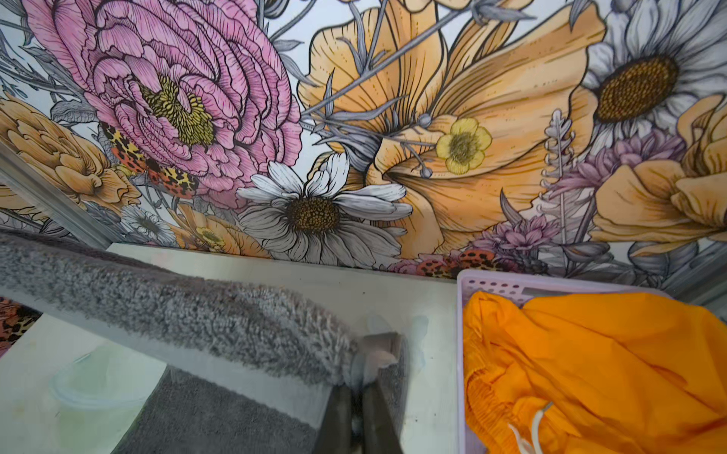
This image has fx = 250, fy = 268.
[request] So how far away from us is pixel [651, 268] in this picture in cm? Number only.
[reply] 36.5
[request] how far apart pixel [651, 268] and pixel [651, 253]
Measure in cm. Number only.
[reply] 3.5
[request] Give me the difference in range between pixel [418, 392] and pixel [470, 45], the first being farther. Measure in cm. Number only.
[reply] 13.5
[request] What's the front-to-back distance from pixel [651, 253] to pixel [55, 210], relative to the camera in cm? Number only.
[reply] 24.0
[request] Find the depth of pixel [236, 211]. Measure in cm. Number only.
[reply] 48.4
